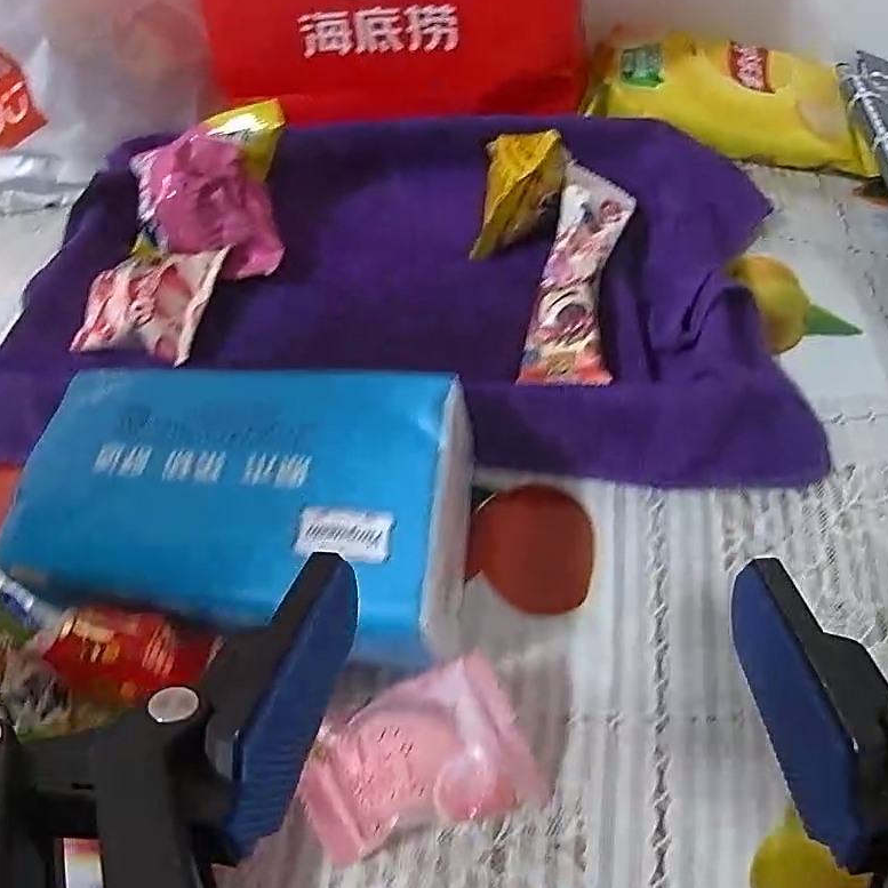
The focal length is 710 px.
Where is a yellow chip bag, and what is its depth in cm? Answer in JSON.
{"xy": [525, 180], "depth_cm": 31.3}
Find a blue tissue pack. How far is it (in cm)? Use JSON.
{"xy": [169, 489], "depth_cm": 19.0}
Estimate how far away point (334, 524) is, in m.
0.184
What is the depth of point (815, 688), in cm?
7.9
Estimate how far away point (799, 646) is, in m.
0.087
